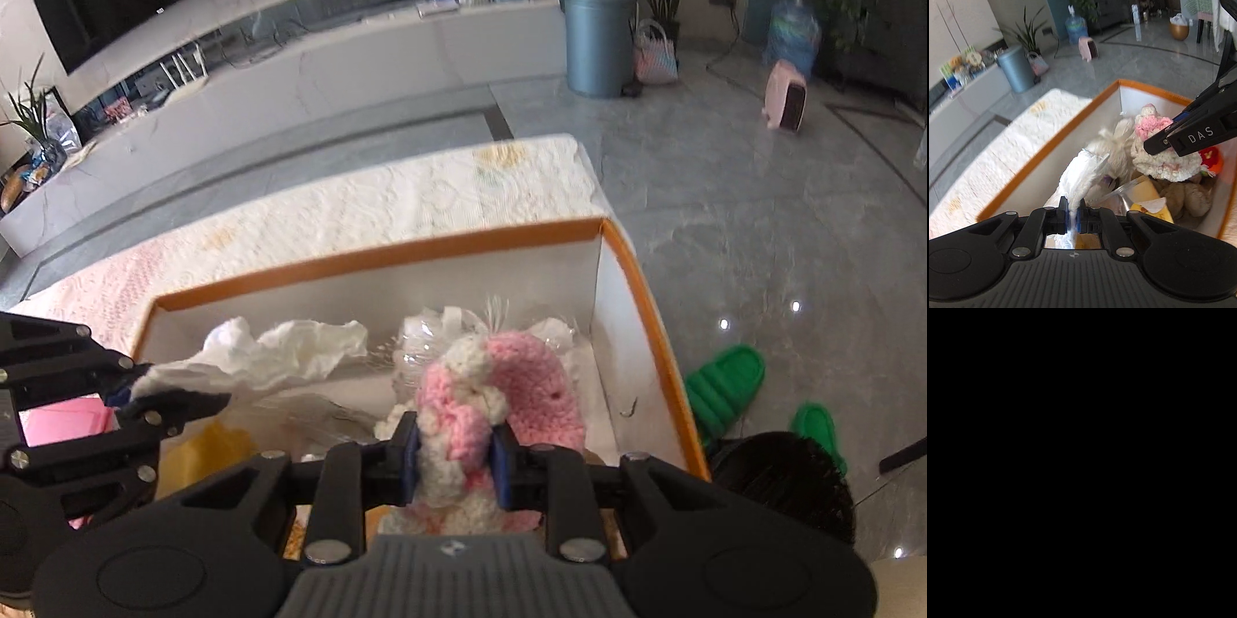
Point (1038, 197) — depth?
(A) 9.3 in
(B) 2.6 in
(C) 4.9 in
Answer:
A
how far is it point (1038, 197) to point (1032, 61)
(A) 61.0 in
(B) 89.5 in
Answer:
A
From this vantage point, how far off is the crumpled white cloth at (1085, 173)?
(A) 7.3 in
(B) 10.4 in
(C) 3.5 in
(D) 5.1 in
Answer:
D
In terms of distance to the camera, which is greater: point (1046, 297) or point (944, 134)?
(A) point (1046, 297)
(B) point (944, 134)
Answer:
B
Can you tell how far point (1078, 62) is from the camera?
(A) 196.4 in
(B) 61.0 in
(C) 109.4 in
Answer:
B
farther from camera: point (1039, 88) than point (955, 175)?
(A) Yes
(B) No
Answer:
A
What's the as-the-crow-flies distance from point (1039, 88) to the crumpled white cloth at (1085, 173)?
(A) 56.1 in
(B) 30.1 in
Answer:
A
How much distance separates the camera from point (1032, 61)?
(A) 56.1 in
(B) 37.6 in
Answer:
A
